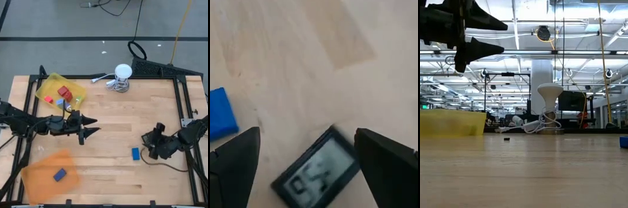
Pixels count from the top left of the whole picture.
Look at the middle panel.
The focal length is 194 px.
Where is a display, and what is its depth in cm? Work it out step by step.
Position in the image: (319, 171)
Opposite edges: (301, 157), (337, 193)
Apparent span = √((337 - 301)² + (193 - 157)²) = 51 px
True span ≈ 3.4 cm
Depth = focal length × true span / apparent span = 194 × 3.4 / 51 = 12.9 cm
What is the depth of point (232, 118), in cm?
14.0
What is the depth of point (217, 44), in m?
0.187
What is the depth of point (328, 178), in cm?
13.1
